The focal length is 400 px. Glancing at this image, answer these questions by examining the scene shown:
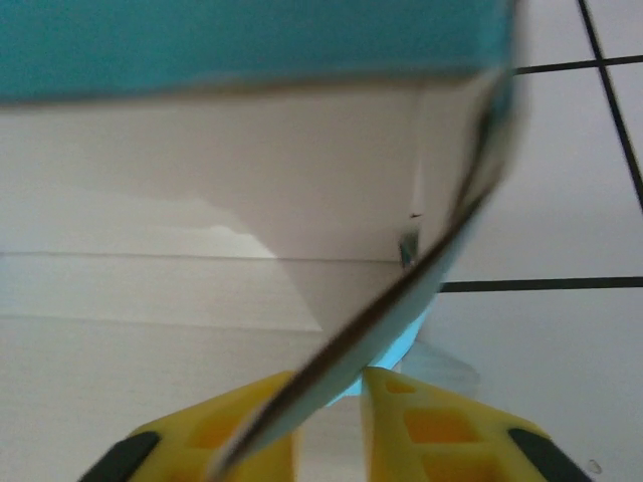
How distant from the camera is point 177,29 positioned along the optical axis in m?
0.223

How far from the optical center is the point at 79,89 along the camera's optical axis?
214 millimetres

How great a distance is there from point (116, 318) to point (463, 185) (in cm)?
15.3

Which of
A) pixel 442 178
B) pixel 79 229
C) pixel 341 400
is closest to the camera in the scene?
pixel 341 400

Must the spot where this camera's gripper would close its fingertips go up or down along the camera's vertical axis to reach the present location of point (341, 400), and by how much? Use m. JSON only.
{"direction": "down", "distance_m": 0.020}

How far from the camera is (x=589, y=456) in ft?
0.404

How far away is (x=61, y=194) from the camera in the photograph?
0.634 ft

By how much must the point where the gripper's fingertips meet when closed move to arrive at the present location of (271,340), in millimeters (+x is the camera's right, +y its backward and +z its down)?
(-21, -59, 2)

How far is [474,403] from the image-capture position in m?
0.072

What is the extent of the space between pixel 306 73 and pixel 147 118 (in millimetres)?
85

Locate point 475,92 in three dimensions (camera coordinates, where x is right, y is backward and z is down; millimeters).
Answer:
(67, -171, -66)

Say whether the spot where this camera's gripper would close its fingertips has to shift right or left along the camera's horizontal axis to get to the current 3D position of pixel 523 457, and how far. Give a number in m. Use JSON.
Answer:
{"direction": "right", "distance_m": 0.027}

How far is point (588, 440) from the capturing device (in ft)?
0.410

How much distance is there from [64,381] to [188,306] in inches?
2.26

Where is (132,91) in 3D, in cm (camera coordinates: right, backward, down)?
(-10.1, -21.1, -8.2)

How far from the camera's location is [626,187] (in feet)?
0.499

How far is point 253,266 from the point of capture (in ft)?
0.538

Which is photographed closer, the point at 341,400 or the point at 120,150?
the point at 341,400

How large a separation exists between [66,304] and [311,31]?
0.177 meters

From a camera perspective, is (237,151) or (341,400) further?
(237,151)

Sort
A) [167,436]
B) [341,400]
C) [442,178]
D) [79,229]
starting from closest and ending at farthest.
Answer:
1. [167,436]
2. [341,400]
3. [442,178]
4. [79,229]

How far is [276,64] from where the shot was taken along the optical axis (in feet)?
0.664

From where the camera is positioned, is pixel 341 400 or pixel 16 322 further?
pixel 16 322

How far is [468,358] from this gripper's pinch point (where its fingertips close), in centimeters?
6.8

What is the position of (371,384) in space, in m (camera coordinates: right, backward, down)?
(0.010, -0.081, 0.029)

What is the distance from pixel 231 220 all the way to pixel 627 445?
0.161 meters

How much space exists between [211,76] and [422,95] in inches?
4.28
